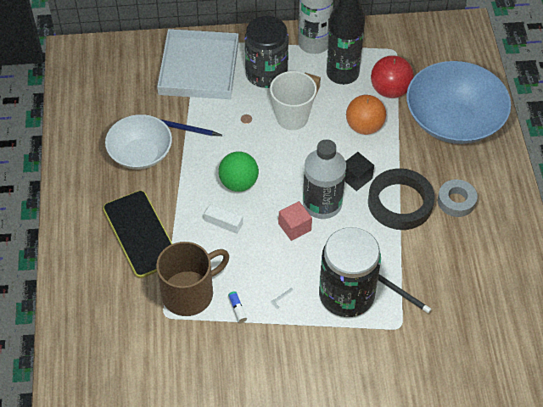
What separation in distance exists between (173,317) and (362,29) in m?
0.589

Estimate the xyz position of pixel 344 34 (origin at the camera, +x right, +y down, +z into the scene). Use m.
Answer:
(0.123, -0.287, 1.798)

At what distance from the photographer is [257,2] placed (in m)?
2.153

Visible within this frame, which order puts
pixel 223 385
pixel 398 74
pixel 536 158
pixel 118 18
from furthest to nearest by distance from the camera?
pixel 536 158 > pixel 118 18 > pixel 398 74 > pixel 223 385

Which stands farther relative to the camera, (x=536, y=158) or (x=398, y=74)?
(x=536, y=158)

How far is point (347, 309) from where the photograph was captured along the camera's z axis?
160.8 centimetres

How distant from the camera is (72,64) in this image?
6.328 ft

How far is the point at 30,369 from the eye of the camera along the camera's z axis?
2478 mm

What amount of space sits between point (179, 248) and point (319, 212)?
248 mm

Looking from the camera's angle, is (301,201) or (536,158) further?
(536,158)

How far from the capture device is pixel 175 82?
6.232 feet

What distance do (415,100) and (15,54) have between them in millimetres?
1509

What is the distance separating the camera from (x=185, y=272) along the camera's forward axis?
1.674 metres

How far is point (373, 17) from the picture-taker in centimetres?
199.8

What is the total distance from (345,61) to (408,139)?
0.175m

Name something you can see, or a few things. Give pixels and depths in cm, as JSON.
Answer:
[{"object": "mug", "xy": [187, 271], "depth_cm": 167.5}, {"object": "jar", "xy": [349, 272], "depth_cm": 152.8}]

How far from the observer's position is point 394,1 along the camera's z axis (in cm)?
218.7

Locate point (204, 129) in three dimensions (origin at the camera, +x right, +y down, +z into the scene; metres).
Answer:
(-0.115, -0.128, 1.831)
